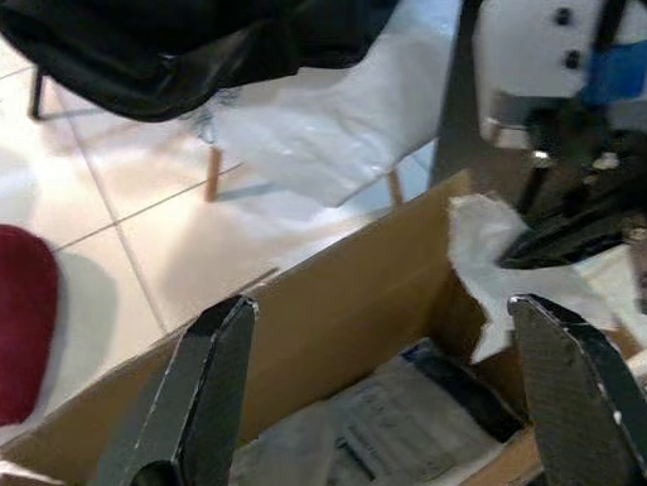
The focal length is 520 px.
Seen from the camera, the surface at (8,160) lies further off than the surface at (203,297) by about 20.0 centimeters.
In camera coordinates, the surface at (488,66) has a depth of 15.9 centimeters.
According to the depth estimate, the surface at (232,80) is 53.8 centimeters from the camera.
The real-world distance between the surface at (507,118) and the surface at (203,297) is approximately 75.6 centimeters.
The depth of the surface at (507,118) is 15.9 centimeters.
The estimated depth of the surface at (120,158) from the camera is 103.0 centimeters.
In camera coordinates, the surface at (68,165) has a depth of 103.3 centimeters.
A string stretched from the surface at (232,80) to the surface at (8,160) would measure 75.0 centimeters.
